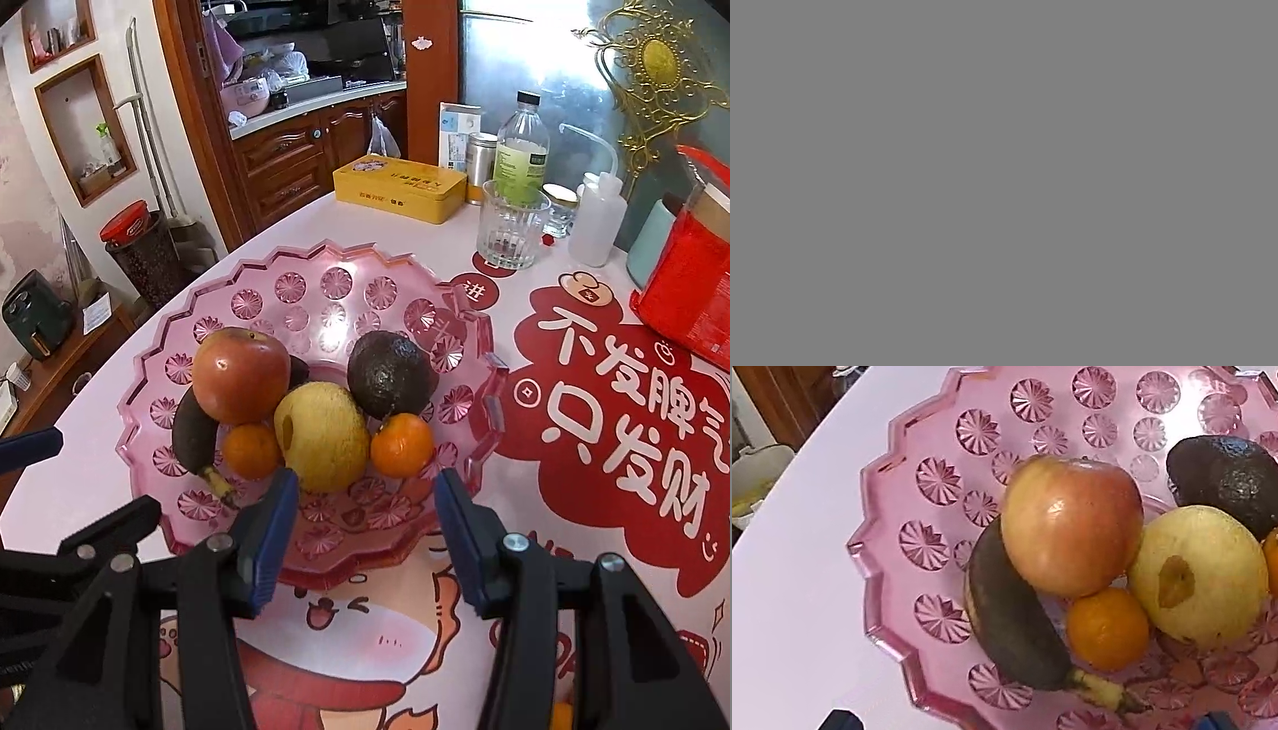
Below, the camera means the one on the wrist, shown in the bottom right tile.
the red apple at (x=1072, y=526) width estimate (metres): 0.06
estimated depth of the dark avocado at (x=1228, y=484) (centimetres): 22
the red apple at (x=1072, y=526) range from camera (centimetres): 19
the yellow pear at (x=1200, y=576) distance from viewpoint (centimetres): 20
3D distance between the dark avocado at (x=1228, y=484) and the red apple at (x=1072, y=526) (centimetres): 10
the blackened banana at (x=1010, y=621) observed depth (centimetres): 20
